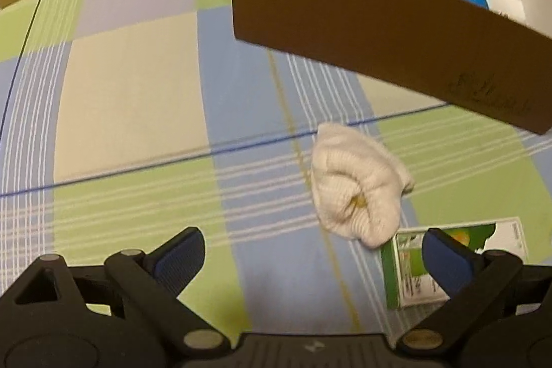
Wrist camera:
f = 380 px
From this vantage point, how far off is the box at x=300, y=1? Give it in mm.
Looks like 297 millimetres.
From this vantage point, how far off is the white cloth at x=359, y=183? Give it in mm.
Looks like 240 millimetres.
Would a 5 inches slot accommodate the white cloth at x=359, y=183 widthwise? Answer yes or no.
Yes.
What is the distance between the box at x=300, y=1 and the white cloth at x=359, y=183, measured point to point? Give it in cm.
Somewhere around 16.0 centimetres.
